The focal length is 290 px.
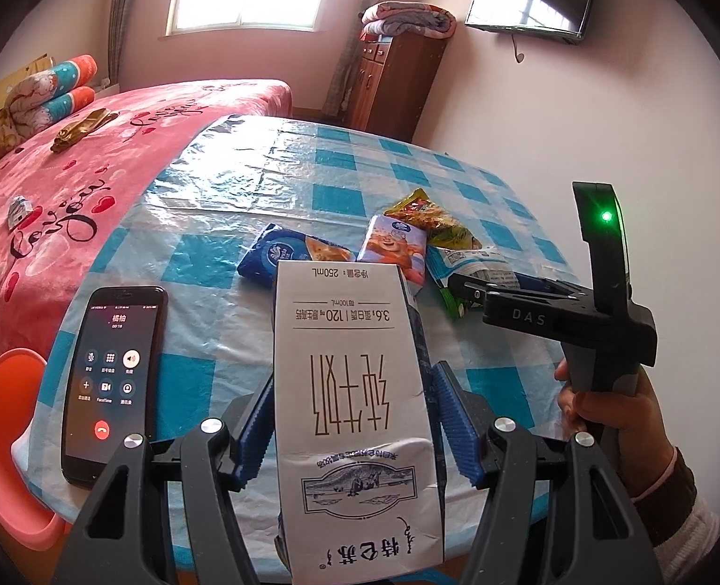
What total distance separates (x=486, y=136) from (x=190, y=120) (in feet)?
3.465

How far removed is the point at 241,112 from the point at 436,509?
1011mm

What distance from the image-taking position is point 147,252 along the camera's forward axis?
0.610 ft

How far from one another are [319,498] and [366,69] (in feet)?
7.241

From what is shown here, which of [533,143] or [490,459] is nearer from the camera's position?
[490,459]

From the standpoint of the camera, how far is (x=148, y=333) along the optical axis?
0.464 ft

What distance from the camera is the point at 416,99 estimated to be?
1.425 metres

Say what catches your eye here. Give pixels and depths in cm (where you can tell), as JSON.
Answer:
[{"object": "pink bed", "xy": [81, 177]}, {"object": "phone", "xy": [112, 386]}, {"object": "checked table", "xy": [316, 177], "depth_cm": 32.5}]

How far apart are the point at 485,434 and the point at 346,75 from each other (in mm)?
2765

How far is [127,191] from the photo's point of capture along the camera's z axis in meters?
0.385

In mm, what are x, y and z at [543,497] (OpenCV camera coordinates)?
(134, 148, 136)

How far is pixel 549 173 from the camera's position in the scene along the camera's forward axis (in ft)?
2.183

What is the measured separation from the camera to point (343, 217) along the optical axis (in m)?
0.282

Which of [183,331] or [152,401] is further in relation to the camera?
[183,331]

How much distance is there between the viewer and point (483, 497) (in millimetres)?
135

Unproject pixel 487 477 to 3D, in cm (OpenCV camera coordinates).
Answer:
(3.5, 5.0, 6.0)

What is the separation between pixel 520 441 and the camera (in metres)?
0.065

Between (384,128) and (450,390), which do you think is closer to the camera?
(450,390)
